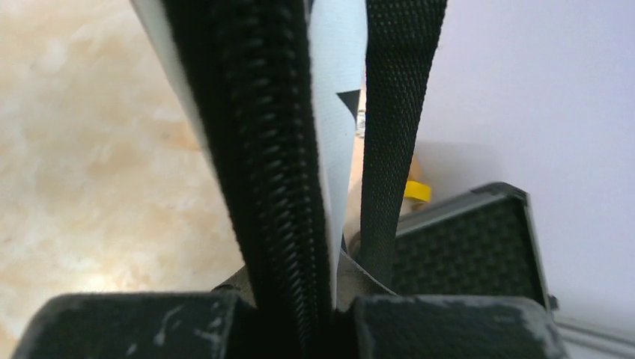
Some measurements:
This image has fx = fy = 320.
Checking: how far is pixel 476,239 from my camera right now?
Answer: In camera coordinates, pixel 476,239 has a depth of 37.7 cm.
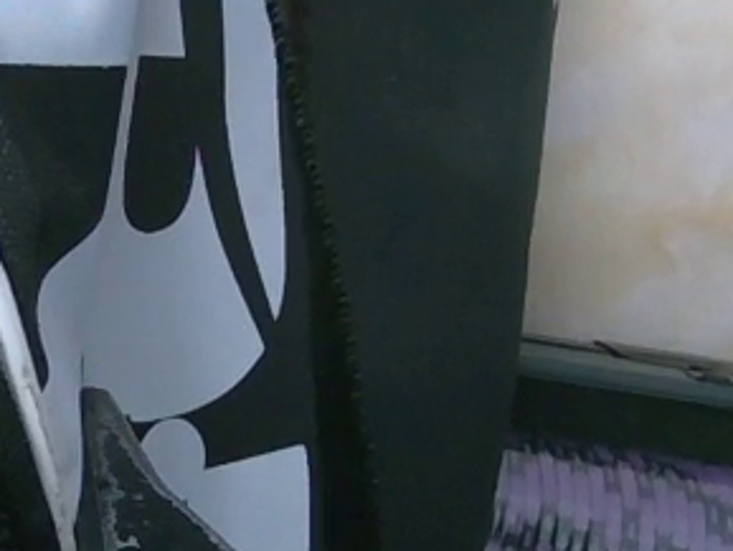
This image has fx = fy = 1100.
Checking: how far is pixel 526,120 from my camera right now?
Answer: In camera coordinates, pixel 526,120 has a depth of 25.9 cm.
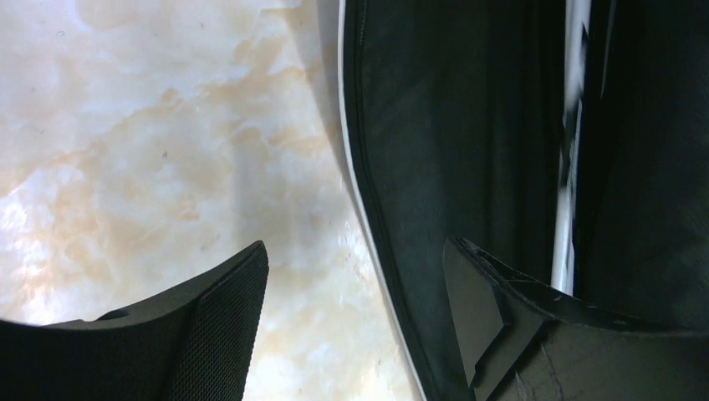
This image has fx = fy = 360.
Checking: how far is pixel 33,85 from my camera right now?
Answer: In camera coordinates, pixel 33,85 has a depth of 13.8 cm.
